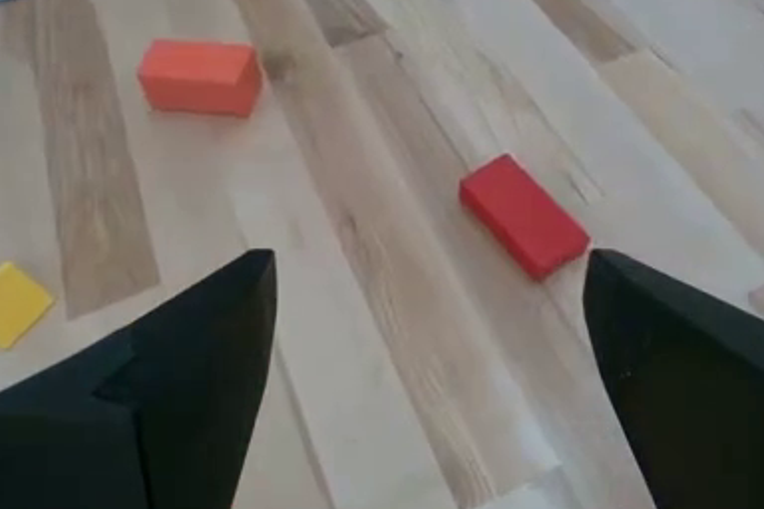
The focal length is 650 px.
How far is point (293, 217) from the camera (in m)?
0.332
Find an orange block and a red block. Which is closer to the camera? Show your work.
Orange block: at (199, 74), depth ≈ 35.7 cm
Red block: at (540, 235), depth ≈ 29.9 cm
Compare the depths: 29.9 < 35.7
Answer: red block
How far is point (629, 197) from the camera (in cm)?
32.3
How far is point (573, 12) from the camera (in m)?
0.405
